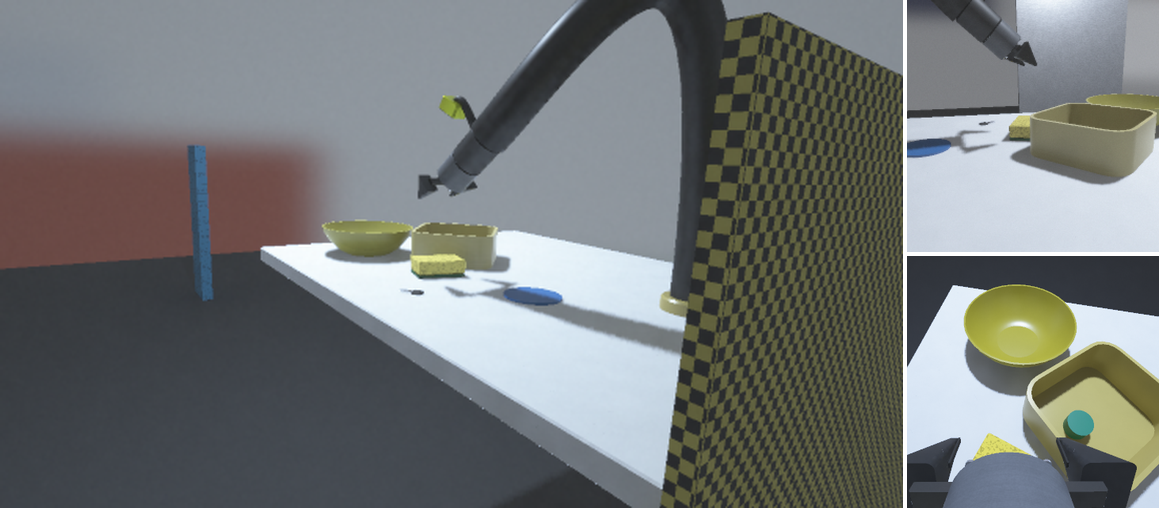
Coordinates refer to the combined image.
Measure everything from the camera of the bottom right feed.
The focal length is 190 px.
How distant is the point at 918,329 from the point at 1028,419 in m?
1.499

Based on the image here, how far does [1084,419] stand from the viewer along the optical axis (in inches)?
10.85

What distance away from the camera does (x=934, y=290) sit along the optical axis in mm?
1628

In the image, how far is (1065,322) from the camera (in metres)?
0.354

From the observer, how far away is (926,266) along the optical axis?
1794 mm

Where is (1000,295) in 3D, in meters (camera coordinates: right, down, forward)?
(-0.065, -0.169, 0.364)

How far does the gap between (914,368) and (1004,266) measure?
202.4 cm

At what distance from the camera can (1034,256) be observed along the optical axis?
6.937 feet

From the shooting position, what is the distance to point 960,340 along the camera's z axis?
1.147ft

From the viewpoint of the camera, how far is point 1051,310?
0.373m

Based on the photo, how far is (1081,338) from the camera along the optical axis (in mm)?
395

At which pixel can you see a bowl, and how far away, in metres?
[1019, 325], 0.385 metres

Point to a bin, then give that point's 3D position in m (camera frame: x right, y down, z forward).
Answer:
(1114, 404), at (0.130, 0.038, 0.323)

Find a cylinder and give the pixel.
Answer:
(1078, 425)

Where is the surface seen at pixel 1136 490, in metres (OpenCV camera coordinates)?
(0.135, 0.145, 0.263)
